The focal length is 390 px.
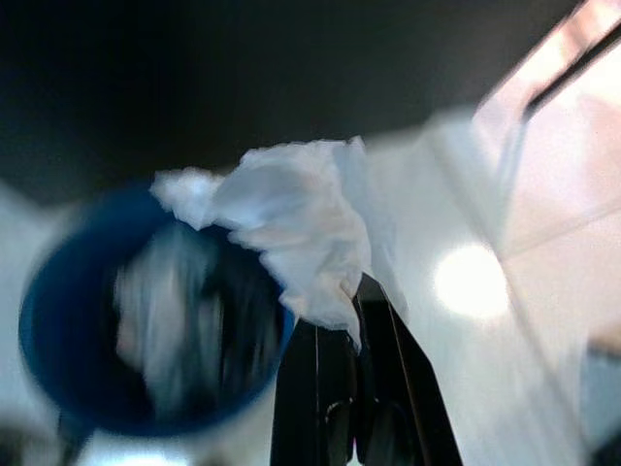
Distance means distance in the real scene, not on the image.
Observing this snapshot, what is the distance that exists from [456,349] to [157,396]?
53.5cm

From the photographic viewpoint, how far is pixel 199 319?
54.2 centimetres

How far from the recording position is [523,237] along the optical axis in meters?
0.86

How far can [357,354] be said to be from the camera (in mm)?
72

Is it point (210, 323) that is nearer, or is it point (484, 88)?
point (210, 323)

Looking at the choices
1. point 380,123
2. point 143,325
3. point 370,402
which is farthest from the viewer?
point 380,123

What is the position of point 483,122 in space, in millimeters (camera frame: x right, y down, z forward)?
(406, -250, 934)

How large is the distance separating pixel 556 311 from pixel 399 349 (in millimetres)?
912

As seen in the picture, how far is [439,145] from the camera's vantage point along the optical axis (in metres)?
0.89

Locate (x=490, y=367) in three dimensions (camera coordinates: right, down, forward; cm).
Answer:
(34.3, 26.7, 75.9)

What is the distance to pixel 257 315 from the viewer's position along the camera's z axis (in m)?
0.46

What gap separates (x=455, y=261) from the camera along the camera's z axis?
81.2cm

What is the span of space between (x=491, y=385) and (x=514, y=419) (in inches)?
2.86

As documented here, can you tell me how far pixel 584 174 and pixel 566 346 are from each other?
0.42 metres

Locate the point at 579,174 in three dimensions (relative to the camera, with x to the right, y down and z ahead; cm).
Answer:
(64.4, -13.0, 94.8)

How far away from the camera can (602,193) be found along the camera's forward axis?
0.94m

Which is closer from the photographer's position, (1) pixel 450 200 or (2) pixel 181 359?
(2) pixel 181 359

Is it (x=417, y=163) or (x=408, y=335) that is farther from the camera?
(x=417, y=163)

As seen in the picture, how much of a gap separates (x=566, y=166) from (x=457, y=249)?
1.260 ft

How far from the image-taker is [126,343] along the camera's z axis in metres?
0.51

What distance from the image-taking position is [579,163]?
3.142ft

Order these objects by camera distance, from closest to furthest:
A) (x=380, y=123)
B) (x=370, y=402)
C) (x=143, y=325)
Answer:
1. (x=370, y=402)
2. (x=143, y=325)
3. (x=380, y=123)

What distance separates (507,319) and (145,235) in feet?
2.29
